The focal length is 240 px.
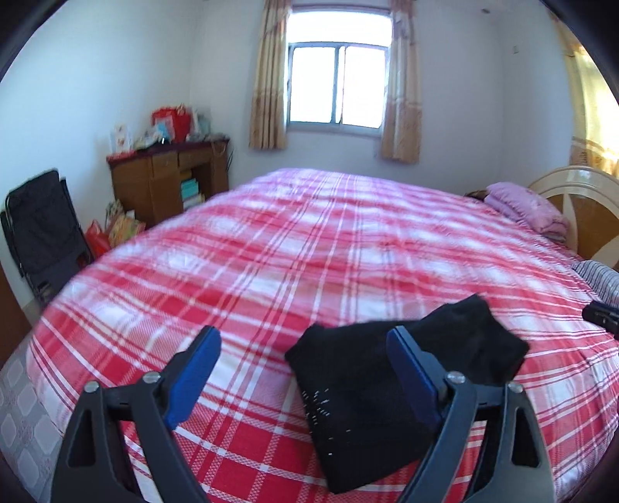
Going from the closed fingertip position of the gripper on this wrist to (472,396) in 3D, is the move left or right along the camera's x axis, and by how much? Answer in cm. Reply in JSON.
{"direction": "right", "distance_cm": 5.7}

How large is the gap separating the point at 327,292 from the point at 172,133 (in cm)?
224.3

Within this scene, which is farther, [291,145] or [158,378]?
[291,145]

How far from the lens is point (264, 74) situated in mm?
1736

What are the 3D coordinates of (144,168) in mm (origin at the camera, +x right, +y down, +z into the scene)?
(-1138, -687, 1325)

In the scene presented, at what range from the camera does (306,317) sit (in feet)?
1.020

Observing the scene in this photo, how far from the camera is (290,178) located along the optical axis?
1165mm

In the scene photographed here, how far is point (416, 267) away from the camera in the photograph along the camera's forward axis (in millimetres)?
442

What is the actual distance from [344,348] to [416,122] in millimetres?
2232

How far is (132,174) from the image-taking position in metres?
1.362

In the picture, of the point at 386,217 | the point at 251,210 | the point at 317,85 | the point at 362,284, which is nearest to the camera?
the point at 362,284

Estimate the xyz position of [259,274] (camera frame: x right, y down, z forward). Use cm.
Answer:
(-7.0, 1.7, 38.3)

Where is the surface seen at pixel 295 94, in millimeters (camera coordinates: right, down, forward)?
(-70, -1726, 1968)

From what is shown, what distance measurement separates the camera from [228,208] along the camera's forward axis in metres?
0.610

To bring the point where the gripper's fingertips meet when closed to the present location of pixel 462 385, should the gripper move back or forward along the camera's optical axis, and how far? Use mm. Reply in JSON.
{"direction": "back", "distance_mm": 70}

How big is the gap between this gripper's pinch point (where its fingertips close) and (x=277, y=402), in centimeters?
12.5

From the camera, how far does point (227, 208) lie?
1.978 ft

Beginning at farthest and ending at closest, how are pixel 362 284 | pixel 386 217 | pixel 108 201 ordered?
1. pixel 108 201
2. pixel 386 217
3. pixel 362 284

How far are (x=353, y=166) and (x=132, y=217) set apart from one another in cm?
201.7

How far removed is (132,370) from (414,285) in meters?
0.435

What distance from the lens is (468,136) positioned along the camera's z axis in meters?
1.626

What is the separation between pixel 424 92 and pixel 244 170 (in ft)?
6.671

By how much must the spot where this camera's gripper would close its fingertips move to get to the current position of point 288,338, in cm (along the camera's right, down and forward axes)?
(-1.6, 5.5, 14.3)

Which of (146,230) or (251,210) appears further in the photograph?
(146,230)

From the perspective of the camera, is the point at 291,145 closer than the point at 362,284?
No

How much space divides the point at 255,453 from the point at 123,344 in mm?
191

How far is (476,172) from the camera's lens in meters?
1.760
